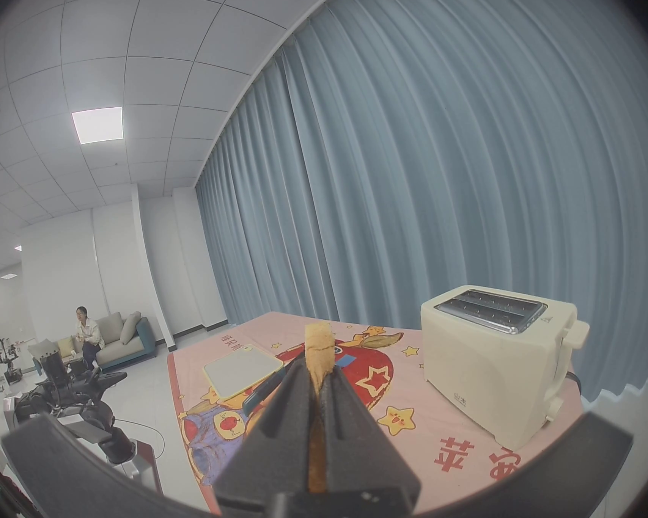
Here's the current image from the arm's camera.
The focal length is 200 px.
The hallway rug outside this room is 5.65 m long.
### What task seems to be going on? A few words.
Putting bread in a toaster

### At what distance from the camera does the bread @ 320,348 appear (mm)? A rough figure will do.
The photo places the bread @ 320,348 at a depth of 83 millimeters.

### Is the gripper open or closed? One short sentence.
The gripper is closed around something.

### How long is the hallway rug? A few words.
5.65 m long

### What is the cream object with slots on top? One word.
Toaster

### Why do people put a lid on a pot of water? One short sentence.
A lid traps heat so the water boils faster.

